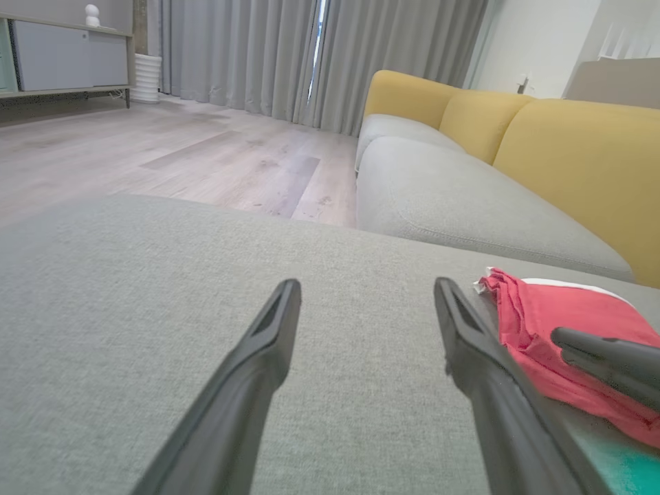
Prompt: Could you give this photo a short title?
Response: Gripper Beside a Folded Red Cloth in a Living Room.

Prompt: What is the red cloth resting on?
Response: It is resting on the grey upholstered surface.

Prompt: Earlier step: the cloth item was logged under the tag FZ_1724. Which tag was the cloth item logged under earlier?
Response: It was logged under the tag FZ_1724.

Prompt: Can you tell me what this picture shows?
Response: A gripper's dark fingers reach over a grey upholstered surface with a folded red cloth on it, in a room with a yellow and grey sofa, grey curtains and a pale wood floor.

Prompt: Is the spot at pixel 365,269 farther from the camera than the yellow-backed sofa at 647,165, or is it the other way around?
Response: The yellow-backed sofa at 647,165.

